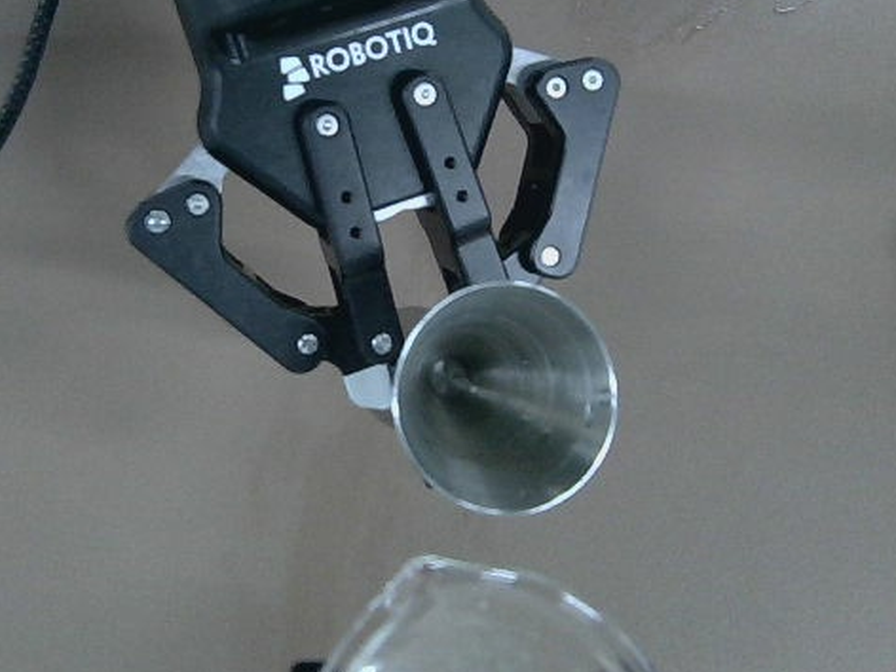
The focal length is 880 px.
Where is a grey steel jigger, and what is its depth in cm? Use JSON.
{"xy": [504, 384], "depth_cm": 21.3}
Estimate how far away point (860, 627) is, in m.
0.363
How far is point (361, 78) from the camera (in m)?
0.206
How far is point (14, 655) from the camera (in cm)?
34.3
